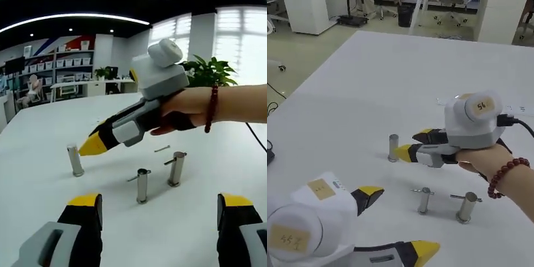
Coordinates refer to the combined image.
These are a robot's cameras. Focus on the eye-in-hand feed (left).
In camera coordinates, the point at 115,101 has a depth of 88 cm.
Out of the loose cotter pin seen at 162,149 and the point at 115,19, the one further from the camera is the point at 115,19.
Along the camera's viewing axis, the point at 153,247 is 13 cm out.
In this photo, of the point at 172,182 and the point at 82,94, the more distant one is the point at 82,94.
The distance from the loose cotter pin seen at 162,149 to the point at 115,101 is 61 cm.
